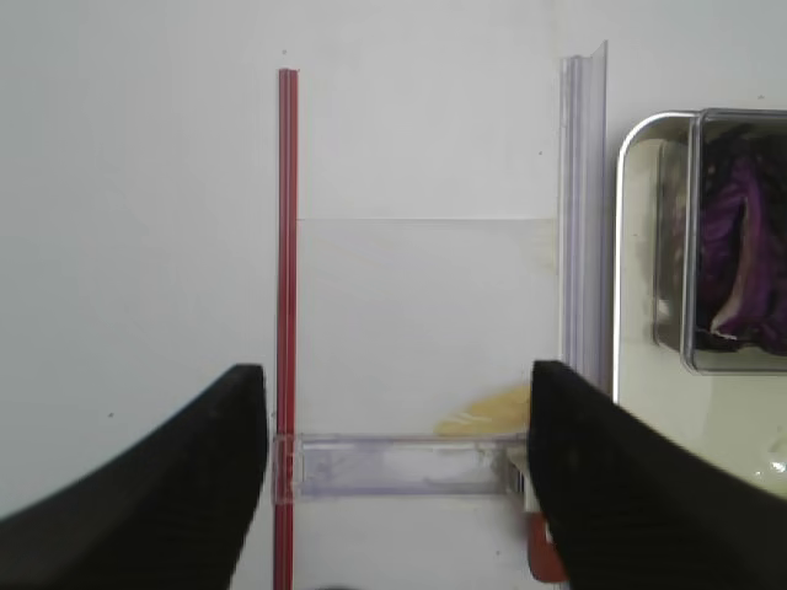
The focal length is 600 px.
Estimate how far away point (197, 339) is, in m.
0.35
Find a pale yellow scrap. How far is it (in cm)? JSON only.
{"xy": [492, 412], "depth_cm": 35.3}
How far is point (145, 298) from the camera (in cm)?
34.7
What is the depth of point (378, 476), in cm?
35.3
